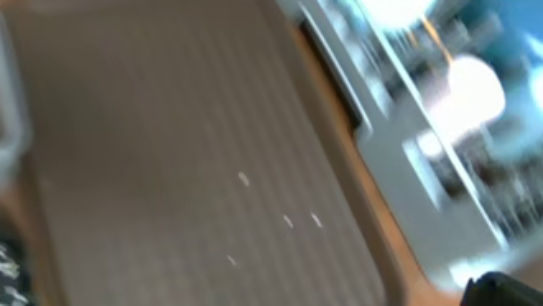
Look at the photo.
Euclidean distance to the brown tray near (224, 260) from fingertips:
37.8cm
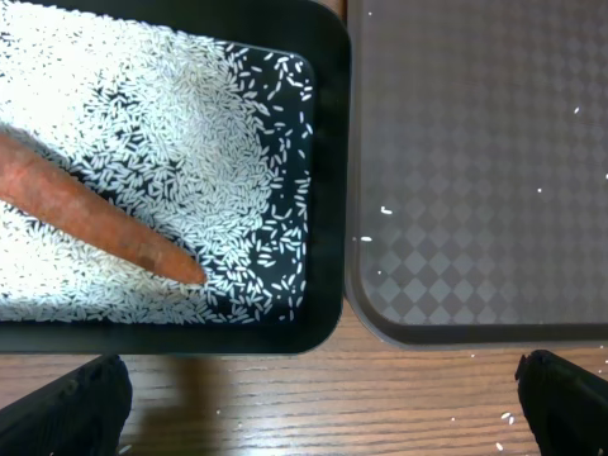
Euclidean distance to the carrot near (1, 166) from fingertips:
17.7cm
